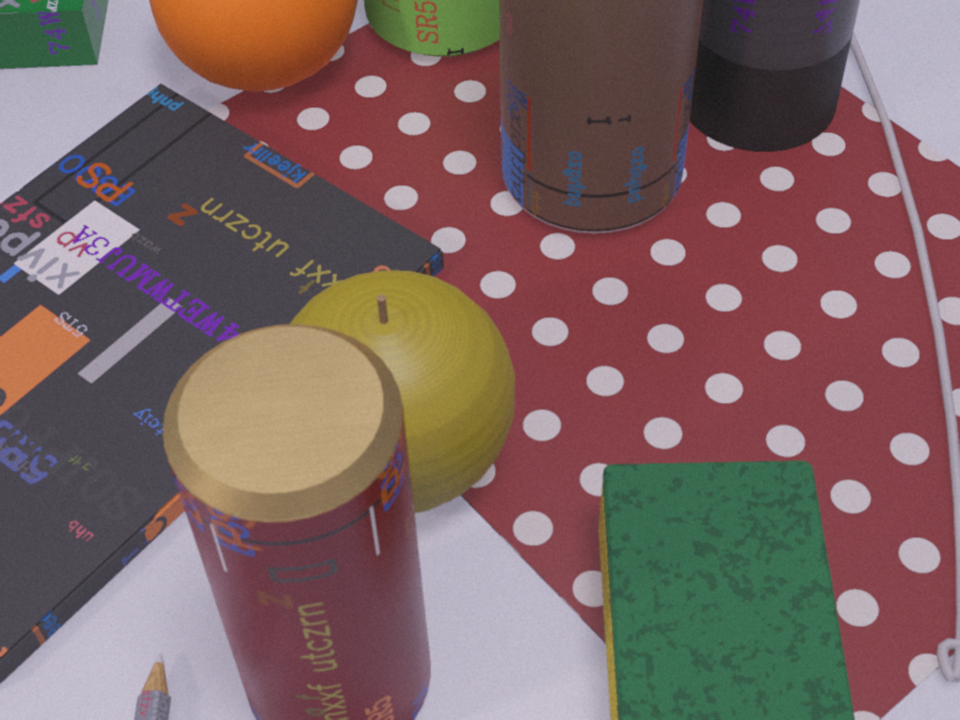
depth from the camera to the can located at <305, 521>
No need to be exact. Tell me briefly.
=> Roughly 32 cm from the viewpoint.
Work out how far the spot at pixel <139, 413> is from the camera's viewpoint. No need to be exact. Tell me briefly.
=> 49 cm, roughly.
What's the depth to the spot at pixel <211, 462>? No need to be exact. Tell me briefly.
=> Looks like 32 cm.
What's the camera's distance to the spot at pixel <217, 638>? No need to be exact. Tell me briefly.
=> It's about 45 cm away.
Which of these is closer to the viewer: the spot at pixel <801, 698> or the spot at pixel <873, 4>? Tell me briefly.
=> The spot at pixel <801, 698> is closer.
